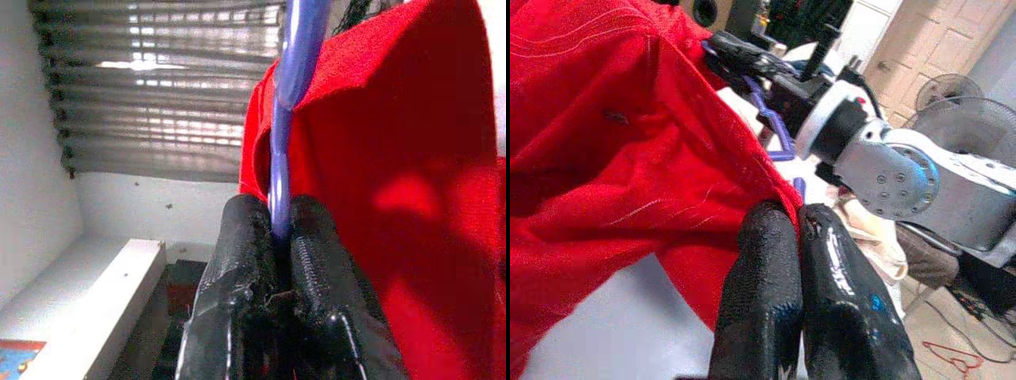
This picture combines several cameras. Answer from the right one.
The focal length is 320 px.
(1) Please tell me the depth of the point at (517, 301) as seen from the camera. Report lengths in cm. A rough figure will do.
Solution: 14
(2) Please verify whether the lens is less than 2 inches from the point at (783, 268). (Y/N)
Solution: N
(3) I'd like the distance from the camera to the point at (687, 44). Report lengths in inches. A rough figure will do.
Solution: 9
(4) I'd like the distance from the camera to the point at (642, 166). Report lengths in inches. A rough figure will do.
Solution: 6
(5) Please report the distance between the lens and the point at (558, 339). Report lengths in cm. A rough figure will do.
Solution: 20
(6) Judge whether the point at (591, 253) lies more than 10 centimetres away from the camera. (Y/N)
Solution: Y
